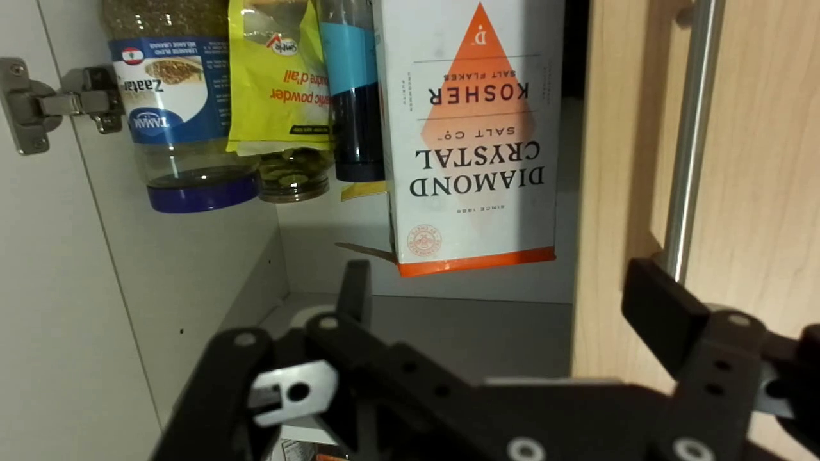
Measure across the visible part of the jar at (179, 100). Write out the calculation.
Real size: about 7.8 cm
Endpoints: (126, 111), (229, 90)
Size in pixels = sqrt((229 - 126)^2 + (111 - 90)^2) = 105 px
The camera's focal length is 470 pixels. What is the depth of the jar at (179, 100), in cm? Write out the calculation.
Distance = focal length * real size / size in pixels = 470 * 7.8 / 105 = 34.9 cm
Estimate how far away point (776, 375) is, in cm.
11.2
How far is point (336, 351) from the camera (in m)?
0.104
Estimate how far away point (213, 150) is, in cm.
37.9
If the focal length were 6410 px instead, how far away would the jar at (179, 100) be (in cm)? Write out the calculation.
Distance = focal length * real size / size in pixels = 6410 * 7.8 / 105 = 476.2 cm
